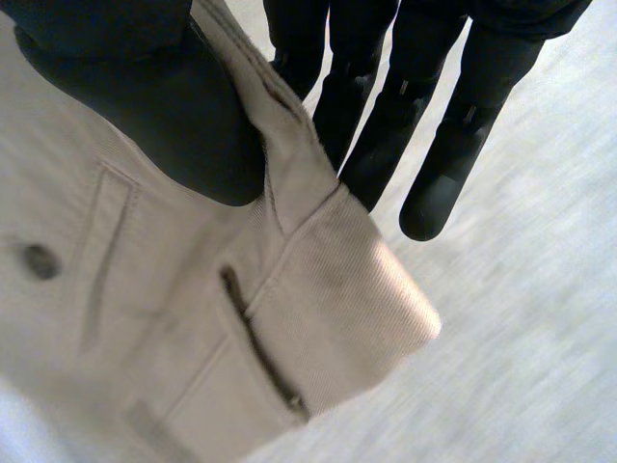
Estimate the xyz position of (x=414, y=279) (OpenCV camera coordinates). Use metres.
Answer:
(0.155, 0.073, 0.542)

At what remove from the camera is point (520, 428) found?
1.616 ft

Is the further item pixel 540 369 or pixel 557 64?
pixel 557 64

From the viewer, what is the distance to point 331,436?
492mm

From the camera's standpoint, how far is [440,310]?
531 millimetres

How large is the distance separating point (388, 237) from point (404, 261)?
4.2 cm

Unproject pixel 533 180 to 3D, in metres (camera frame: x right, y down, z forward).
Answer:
(0.350, -0.073, 0.578)

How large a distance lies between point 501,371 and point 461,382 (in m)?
0.058

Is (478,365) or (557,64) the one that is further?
(557,64)

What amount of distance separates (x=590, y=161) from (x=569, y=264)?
0.173 m

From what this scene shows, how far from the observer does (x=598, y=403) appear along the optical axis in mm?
499

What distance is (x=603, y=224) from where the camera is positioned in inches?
22.07

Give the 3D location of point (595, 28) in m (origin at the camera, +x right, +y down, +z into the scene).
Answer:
(0.495, -0.341, 0.643)

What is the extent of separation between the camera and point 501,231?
558 millimetres

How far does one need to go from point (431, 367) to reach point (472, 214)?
0.229 metres

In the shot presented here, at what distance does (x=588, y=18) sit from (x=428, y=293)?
0.560m

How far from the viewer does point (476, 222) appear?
561 millimetres

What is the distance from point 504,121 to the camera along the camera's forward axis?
602mm

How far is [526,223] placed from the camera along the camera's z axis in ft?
1.841

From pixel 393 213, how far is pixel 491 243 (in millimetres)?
148

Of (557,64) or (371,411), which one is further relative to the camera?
(557,64)
